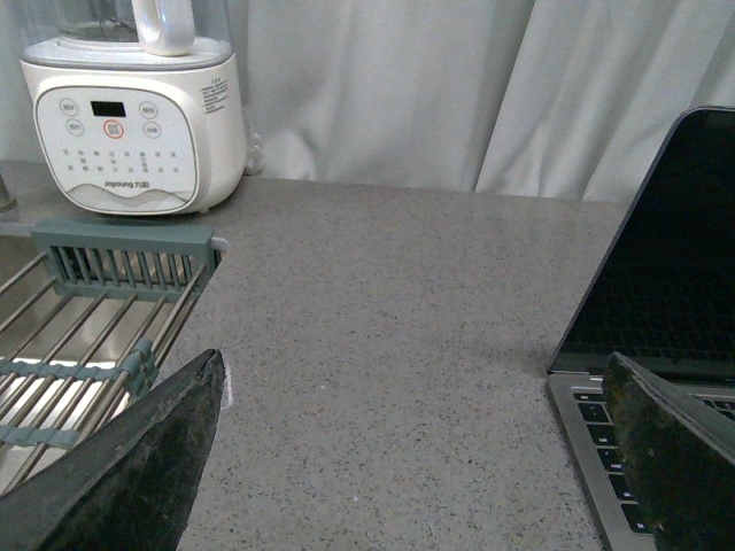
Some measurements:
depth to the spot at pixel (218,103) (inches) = 19.6
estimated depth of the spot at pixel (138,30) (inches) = 18.0
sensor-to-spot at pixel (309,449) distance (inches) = 11.6
